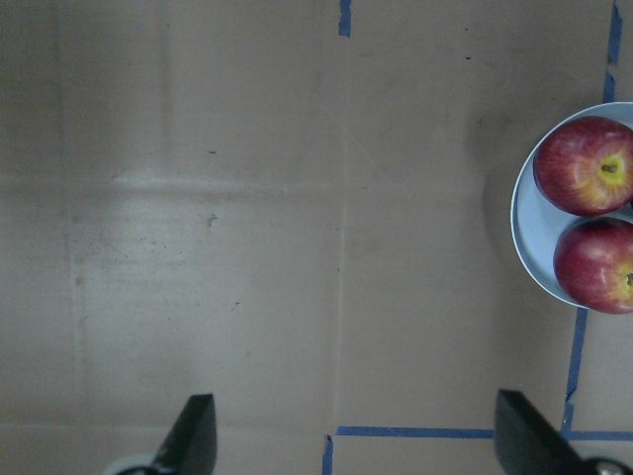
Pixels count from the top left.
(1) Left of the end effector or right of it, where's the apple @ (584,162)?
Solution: right
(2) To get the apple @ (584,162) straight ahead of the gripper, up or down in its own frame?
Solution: up
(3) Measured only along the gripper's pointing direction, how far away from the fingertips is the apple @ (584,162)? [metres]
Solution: 0.195 m
